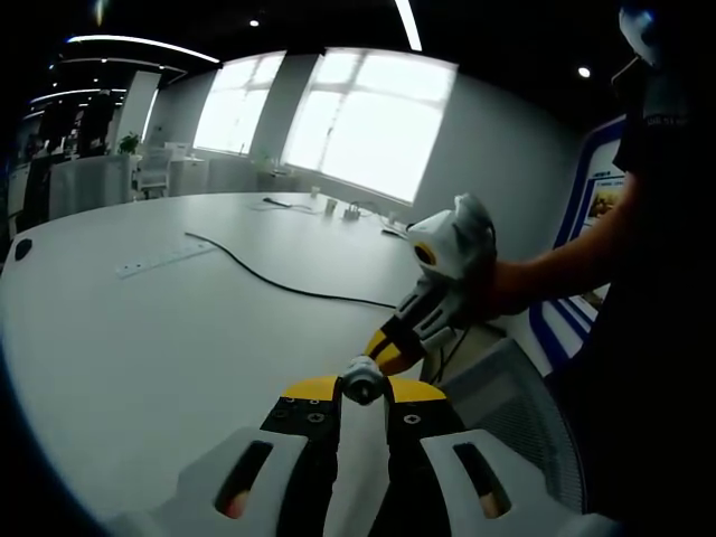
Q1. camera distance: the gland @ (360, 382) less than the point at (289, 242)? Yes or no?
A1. yes

